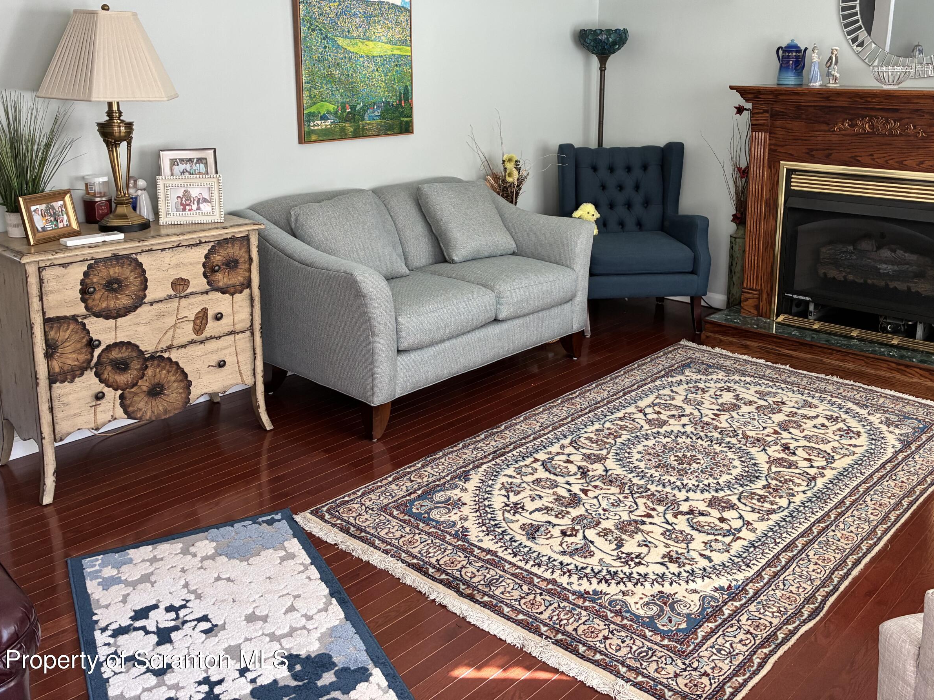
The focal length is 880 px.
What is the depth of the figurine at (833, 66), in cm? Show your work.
Edges: (833, 47), (833, 86)
Physical size ≈ 20.3 cm
Size in pixels = 86 − 47 = 39 px
Depth = focal length × physical size / size in pixels = 880 × 20.3 / 39 = 458.1 cm
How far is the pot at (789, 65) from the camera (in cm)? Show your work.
Edges: (792, 39), (792, 86)
Physical size ≈ 24.4 cm
Size in pixels = 86 − 39 = 47 px
Depth = focal length × physical size / size in pixels = 880 × 24.4 / 47 = 456.9 cm
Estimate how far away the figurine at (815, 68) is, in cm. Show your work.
Edges: (815, 44), (814, 87)
Physical size ≈ 21.8 cm
Size in pixels = √((815 − 814)² + (87 − 44)²) = 43 px
Depth = focal length × physical size / size in pixels = 880 × 21.8 / 43 = 446.1 cm
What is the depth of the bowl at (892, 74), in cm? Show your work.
Edges: (872, 74), (914, 71)
Physical size ≈ 21.2 cm
Size in pixels = √((914 − 872)² + (74 − 71)²) = 42 px
Depth = focal length × physical size / size in pixels = 880 × 21.2 / 42 = 444.2 cm
